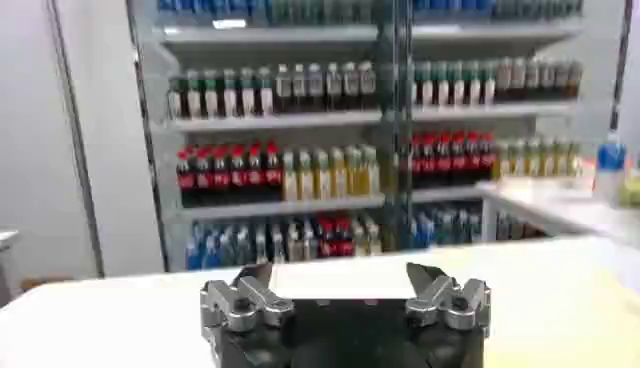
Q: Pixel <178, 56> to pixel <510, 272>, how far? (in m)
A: 1.61
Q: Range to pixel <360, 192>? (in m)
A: 1.47
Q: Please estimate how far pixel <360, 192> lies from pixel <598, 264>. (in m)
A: 0.93
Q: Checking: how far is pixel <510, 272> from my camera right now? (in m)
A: 0.59
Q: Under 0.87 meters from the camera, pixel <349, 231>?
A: No.
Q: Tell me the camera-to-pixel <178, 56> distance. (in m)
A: 1.56
